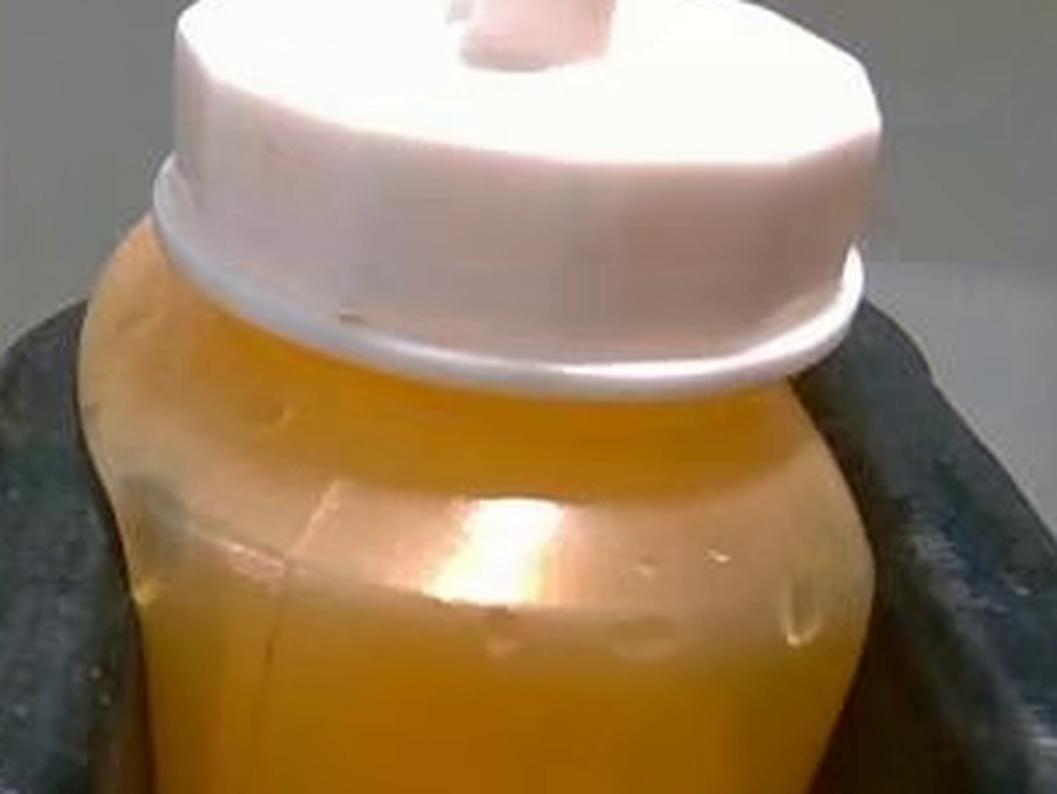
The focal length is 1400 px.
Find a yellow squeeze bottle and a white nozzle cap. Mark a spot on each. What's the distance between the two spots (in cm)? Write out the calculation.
Yellow squeeze bottle: at (491, 529), depth ≈ 5.8 cm
White nozzle cap: at (523, 162), depth ≈ 5.5 cm
Offset across the image ≈ 1.5 cm
Depth offset = 5.8 - 5.5 = 0.3 cm
Total distance = sqrt(offset across the image^2 + depth offset^2) = sqrt(1.5^2 + 0.3^2) = 1.5 cm
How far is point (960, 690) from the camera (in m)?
0.059
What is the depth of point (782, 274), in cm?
6.1
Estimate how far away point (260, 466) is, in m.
0.061
